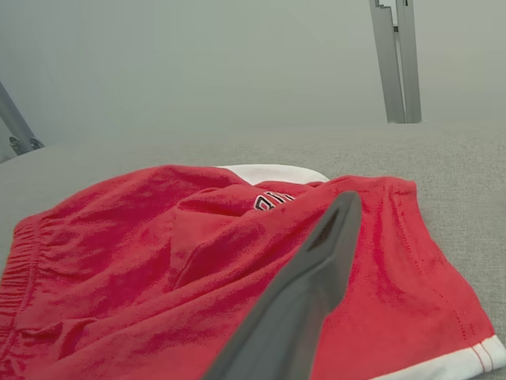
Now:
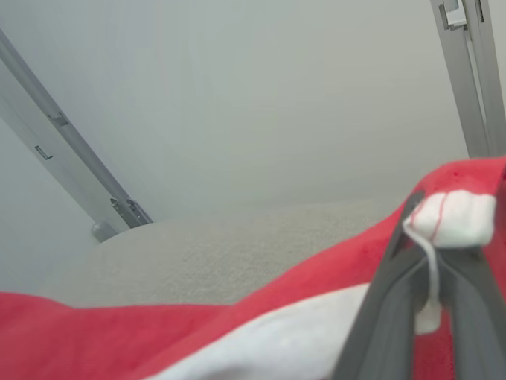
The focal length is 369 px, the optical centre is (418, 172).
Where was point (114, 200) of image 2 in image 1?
[15, 137]
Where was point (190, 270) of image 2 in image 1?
[139, 158]
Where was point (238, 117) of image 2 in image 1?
[172, 61]
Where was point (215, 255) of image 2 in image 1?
[162, 150]
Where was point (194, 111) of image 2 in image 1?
[126, 50]
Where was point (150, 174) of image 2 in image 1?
[62, 112]
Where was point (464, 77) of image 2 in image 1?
[388, 50]
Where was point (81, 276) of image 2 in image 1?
[14, 169]
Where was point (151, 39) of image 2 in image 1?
out of view
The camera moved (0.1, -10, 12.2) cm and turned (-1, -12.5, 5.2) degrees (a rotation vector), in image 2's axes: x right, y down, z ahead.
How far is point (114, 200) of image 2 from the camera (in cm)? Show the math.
In image 1: (15, 137)
Lens distortion: too large to triangulate
Depth ≈ 96.0 cm
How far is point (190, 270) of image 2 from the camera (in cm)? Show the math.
In image 1: (139, 158)
Lens distortion: small
Without the rotation = (139, 158) rotated by (1, 12.5, -5.2) degrees = (249, 173)
Shift in y = 173 - 270 = -97 px
Pixels from centre = 173 - 172 = 1 px
Depth = (focal length × move down - pixels from centre × move ahead) / shift = (369 × (-10) - 1 × 12.2) / (-97) = (-3690 - 12.2) / (-97) = -3702.2 / (-97) = 38.2 cm
